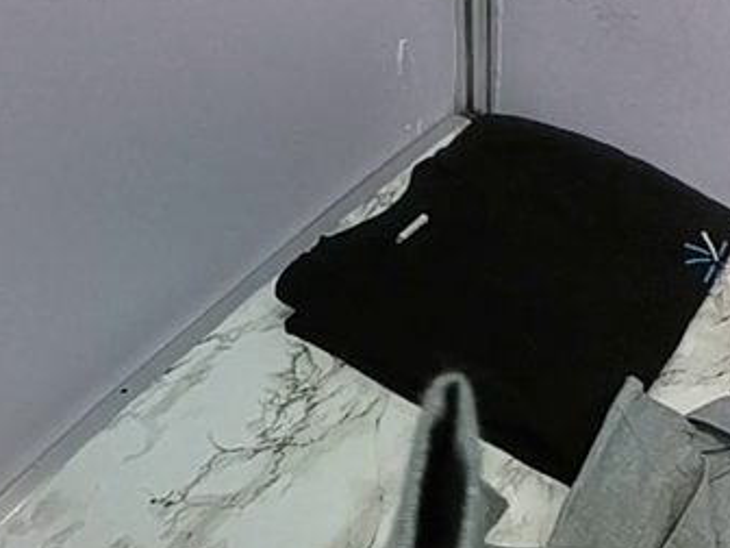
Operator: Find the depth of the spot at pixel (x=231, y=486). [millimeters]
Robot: 411 millimeters
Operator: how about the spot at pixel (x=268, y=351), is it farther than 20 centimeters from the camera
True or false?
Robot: true
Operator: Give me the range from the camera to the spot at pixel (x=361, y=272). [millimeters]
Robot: 509 millimeters
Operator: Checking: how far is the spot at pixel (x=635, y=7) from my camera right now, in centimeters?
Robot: 59.4 centimeters
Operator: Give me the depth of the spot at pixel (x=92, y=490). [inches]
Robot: 16.3 inches
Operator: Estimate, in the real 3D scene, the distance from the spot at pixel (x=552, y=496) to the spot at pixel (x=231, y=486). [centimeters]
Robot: 18.6 centimeters
